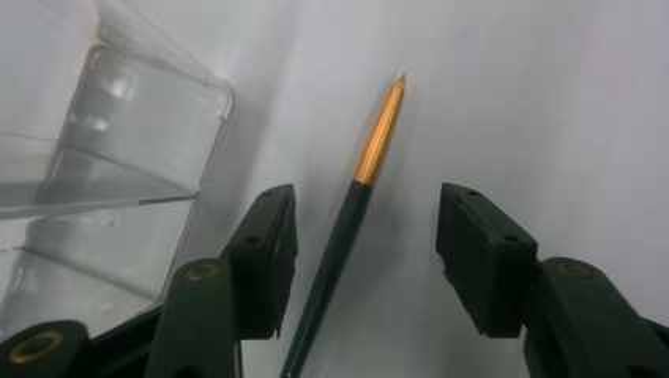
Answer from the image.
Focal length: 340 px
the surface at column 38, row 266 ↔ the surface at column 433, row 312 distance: 6 inches.
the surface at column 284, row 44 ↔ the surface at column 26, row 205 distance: 4 inches.
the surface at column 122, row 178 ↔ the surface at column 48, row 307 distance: 2 inches.
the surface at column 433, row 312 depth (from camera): 5 inches.
